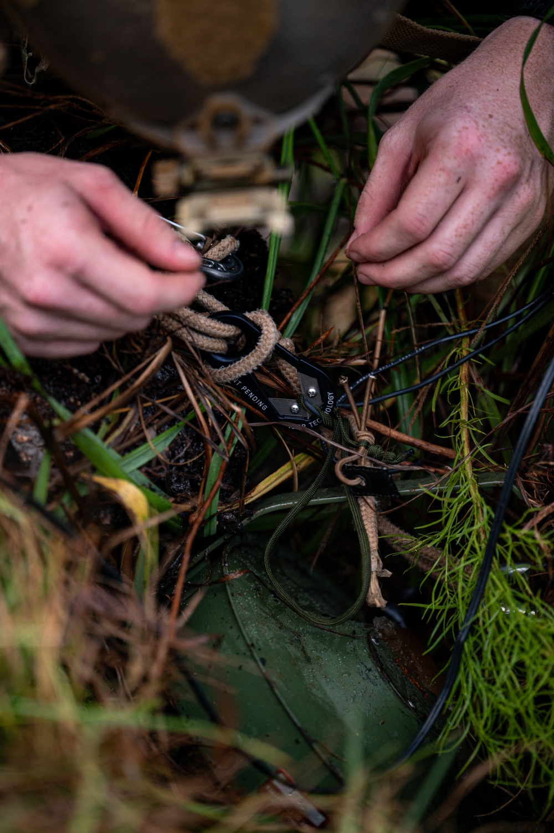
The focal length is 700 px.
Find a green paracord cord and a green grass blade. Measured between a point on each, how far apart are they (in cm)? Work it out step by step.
Green paracord cord: pixel (353, 507), depth ≈ 31.1 cm
Green grass blade: pixel (275, 235), depth ≈ 34.1 cm
Difference across the image ≈ 13.3 cm
Depth difference = 34.1 - 31.1 = 3.0 cm
Straight-line distance = √(difference across the image² + depth difference²) = √(13.3² + 3.0²) = 13.6 cm
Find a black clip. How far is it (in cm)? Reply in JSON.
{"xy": [259, 397], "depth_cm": 31.3}
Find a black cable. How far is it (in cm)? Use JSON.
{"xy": [441, 372], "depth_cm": 32.5}
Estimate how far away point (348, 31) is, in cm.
19.3
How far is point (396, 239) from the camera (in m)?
0.286
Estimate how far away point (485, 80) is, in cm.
30.6
